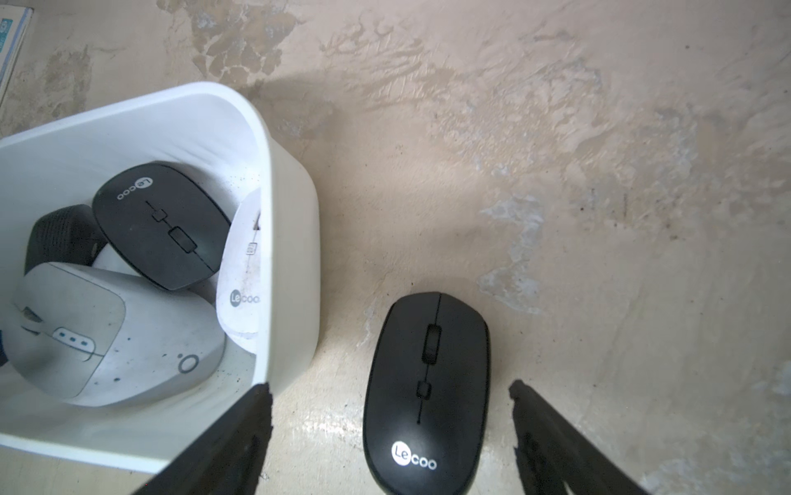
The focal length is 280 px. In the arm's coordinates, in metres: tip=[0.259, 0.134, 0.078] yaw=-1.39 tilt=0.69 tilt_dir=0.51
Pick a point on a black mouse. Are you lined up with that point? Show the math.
Black mouse: pixel (428, 385)
Going straight down, the gripper lands at: (414, 373)
Gap right in the image ≈ 0.006 m
Gap up in the image ≈ -0.004 m
Image right, in the arm's axes = (cos(yaw), sin(yaw)) = (cos(-1.39), sin(-1.39)) = (0.180, -0.984)
Image up, in the arm's axes = (-sin(yaw), cos(yaw)) = (0.984, 0.180)
Move = gap right × image right + gap up × image up = 0.006 × (0.180, -0.984) + (-0.004) × (0.984, 0.180) = (-0.003, -0.007) m
Target = tip + move = (0.259, 0.134) + (-0.003, -0.007) = (0.256, 0.127) m
Length of the move = √((-0.003)² + (-0.007)²) = 0.008 m
Lined up (within 0.02 m)? 0.008 < 0.02, so yes
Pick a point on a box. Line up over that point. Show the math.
Box: pixel (290, 239)
Going straight down, the gripper lands at: (414, 373)
Gap right in the image ≈ -0.055 m
Gap up in the image ≈ 0.060 m
Image right, in the arm's axes = (cos(yaw), sin(yaw)) = (cos(-1.39), sin(-1.39)) = (0.180, -0.984)
Image up, in the arm's axes = (-sin(yaw), cos(yaw)) = (0.984, 0.180)
Move = gap right × image right + gap up × image up = -0.055 × (0.180, -0.984) + 0.060 × (0.984, 0.180) = (0.049, 0.065) m
Target = tip + move = (0.259, 0.134) + (0.049, 0.065) = (0.308, 0.199) m
Length of the move = √(0.049² + 0.065²) = 0.081 m
Already lined up (within 0.02 m)? 0.081 ≥ 0.02, so no
